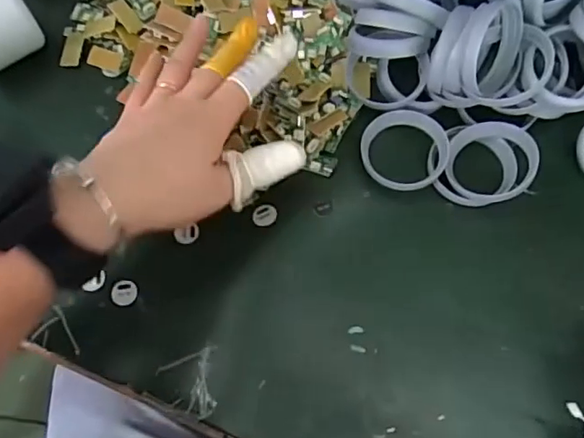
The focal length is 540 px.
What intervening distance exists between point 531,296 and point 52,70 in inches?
15.69

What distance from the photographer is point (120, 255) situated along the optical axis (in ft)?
1.194

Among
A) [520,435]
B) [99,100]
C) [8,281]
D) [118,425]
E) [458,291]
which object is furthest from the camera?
[118,425]

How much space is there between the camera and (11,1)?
40.9 cm

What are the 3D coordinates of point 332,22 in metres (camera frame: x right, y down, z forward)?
(0.031, -0.154, 0.427)

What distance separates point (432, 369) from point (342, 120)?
0.596 ft

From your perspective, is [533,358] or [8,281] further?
[533,358]

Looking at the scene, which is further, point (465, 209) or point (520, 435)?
point (465, 209)

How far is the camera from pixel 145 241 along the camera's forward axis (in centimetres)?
37.0

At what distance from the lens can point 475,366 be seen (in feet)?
1.125

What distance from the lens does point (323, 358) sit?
344 millimetres

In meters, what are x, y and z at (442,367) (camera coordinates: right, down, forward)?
(0.093, 0.092, 0.343)

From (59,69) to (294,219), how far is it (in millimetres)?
236

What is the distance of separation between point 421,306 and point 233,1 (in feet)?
0.917

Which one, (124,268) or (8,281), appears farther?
(124,268)

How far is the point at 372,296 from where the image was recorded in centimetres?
35.8

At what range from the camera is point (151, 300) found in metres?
0.357

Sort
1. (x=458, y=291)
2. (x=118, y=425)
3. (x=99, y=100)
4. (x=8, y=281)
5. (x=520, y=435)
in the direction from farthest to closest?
1. (x=118, y=425)
2. (x=99, y=100)
3. (x=458, y=291)
4. (x=520, y=435)
5. (x=8, y=281)

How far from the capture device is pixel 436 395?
0.334 metres

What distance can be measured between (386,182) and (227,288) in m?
0.132

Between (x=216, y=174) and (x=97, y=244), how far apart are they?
7.9 centimetres

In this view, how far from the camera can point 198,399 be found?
322 millimetres

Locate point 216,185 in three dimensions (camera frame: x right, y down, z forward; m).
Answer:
(-0.044, -0.020, 0.315)
